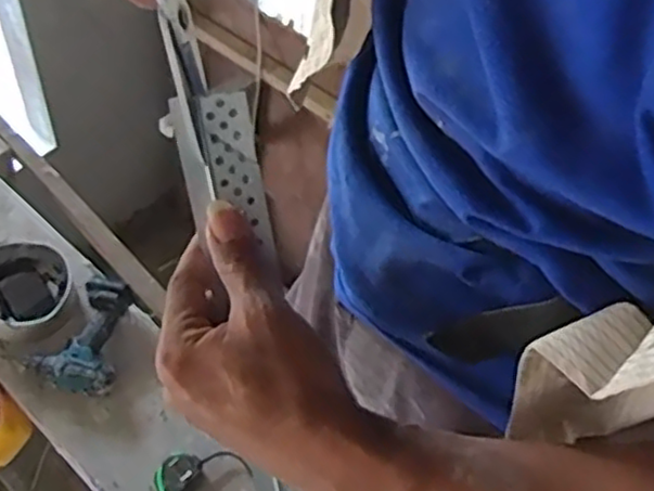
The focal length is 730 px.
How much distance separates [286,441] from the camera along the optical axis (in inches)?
12.08

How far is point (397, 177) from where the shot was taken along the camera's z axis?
0.35 meters

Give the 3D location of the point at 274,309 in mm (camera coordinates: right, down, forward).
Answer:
(-23, 28, 318)

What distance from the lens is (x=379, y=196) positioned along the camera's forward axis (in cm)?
34.7

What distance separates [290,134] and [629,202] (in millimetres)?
2381

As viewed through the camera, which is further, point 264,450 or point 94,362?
point 94,362

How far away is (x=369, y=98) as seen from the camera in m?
0.37

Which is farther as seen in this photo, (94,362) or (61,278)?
(61,278)

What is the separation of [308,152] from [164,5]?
2327 millimetres

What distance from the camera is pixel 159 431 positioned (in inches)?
49.27

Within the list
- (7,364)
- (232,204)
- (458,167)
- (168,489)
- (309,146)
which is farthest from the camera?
(309,146)

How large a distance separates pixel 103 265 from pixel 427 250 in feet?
4.88

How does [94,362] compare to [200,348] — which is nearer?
[200,348]

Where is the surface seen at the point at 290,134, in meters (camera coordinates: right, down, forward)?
(-0.132, -0.395, 2.590)

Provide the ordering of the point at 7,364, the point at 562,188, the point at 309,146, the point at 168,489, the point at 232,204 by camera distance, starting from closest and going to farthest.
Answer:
1. the point at 562,188
2. the point at 232,204
3. the point at 168,489
4. the point at 7,364
5. the point at 309,146

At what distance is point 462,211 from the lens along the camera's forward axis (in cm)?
29.4

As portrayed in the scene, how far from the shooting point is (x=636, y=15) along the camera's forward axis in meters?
0.22

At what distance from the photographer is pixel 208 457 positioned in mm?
1216

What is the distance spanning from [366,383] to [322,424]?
0.17 metres

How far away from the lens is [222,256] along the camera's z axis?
33.8 cm

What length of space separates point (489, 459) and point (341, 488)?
2.38 inches

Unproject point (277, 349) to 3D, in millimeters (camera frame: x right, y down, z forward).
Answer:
(-21, 45, 313)

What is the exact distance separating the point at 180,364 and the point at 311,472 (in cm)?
7.4
